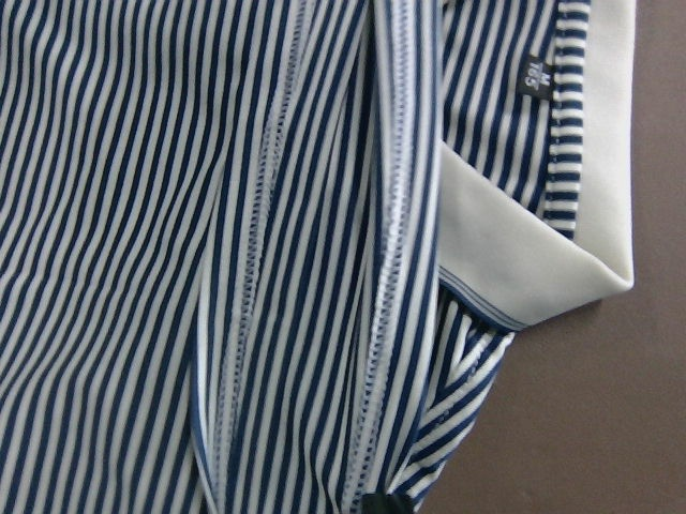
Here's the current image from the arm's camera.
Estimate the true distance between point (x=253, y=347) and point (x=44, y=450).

8.3 centimetres.

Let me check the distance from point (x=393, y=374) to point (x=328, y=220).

5.9 centimetres.

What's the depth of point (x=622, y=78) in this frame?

18.4 centimetres.

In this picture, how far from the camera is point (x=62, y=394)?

17.8 centimetres.

